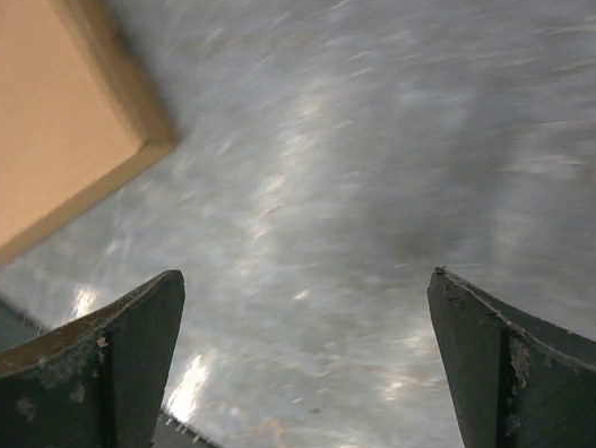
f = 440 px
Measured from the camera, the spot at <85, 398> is 9 cm away.
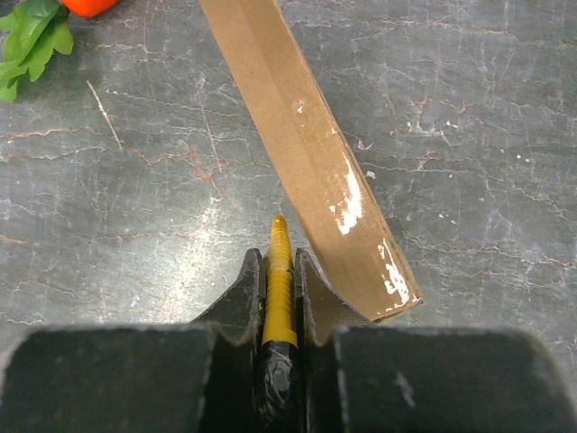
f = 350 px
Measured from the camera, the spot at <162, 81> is 30 cm away.
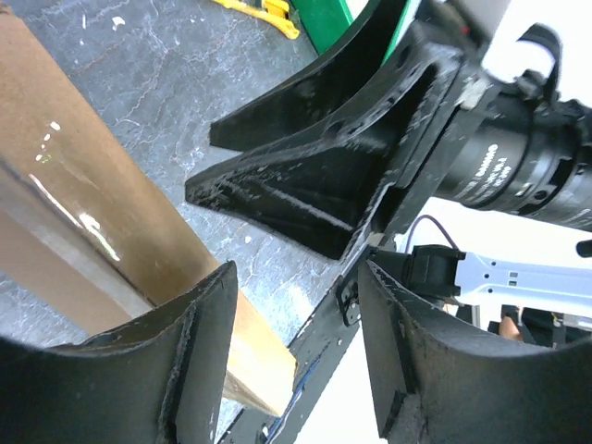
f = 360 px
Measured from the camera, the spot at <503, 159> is 15 cm away.
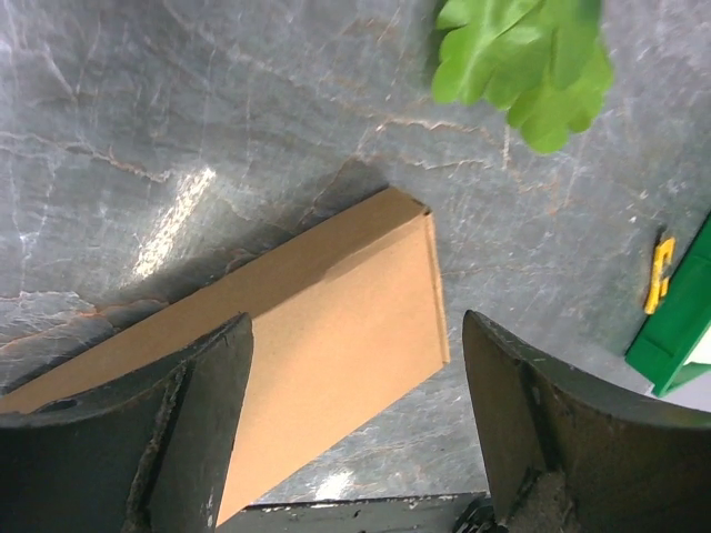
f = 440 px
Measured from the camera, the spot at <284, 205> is 21 cm away.
